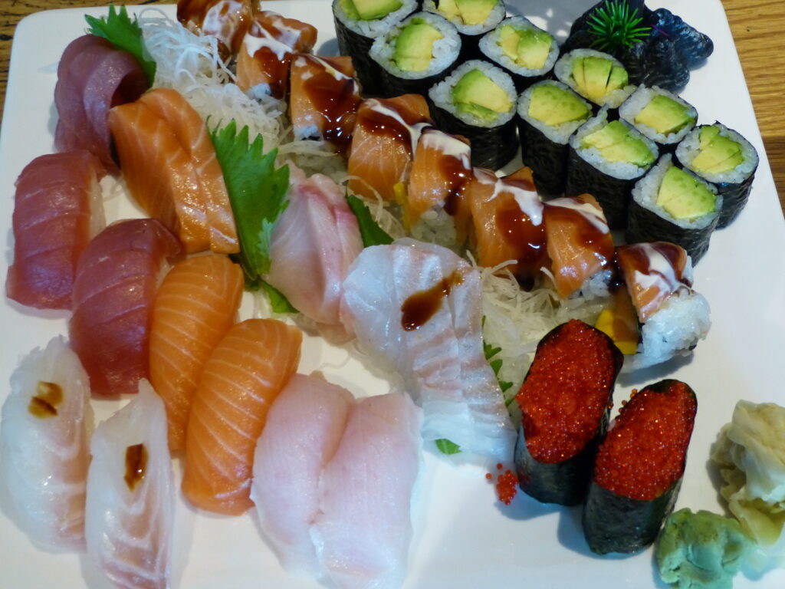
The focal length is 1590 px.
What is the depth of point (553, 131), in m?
0.541
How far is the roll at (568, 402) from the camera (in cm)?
48.7
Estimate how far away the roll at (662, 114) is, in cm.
56.7
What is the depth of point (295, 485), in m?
0.458
